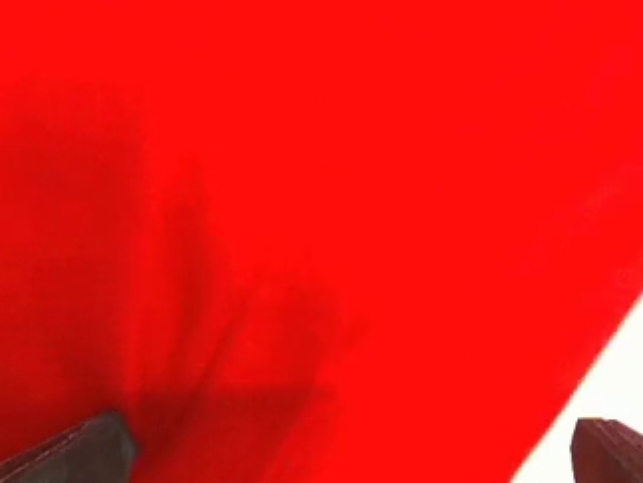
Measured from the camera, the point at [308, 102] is sixteen centimetres away.
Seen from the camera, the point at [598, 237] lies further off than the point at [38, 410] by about six centimetres.
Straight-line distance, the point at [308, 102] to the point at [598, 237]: nine centimetres.
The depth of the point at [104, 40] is fourteen centimetres.
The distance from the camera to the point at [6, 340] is fourteen centimetres.
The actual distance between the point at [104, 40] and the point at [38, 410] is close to seven centimetres.
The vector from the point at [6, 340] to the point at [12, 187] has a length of three centimetres.
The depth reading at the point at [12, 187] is thirteen centimetres.
